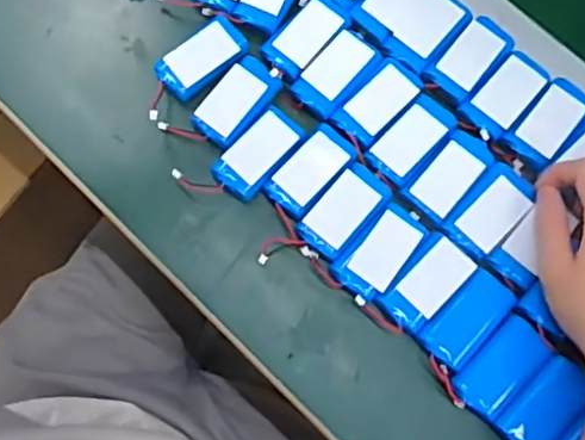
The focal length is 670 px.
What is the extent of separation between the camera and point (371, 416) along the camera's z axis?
468 millimetres

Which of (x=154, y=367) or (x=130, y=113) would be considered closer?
(x=130, y=113)

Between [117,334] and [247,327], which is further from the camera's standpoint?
[117,334]

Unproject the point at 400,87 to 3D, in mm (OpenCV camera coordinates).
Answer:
(79, -97, 497)

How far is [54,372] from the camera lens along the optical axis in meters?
0.58

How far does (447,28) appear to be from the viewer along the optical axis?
506mm

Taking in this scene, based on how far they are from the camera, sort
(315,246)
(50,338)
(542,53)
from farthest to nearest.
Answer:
(50,338) > (542,53) > (315,246)

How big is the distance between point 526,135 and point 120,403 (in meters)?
0.40

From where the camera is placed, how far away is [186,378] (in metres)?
0.63

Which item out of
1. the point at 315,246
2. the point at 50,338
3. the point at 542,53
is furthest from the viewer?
the point at 50,338

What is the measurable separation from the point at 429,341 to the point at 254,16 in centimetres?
27.1

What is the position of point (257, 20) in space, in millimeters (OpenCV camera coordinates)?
(-27, -152, 506)

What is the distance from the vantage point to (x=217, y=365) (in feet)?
2.35

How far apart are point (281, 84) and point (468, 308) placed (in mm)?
208

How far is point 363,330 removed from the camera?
474 mm

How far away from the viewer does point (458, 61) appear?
0.50 metres

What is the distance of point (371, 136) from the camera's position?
488 millimetres

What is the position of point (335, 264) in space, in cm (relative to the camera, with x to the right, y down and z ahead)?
(2.9, 3.1, 47.2)

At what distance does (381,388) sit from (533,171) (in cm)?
19.0

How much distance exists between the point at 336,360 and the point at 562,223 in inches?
6.96

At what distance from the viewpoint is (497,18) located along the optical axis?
52.4 centimetres

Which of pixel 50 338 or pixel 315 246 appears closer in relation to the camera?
pixel 315 246

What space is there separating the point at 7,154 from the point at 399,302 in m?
0.41
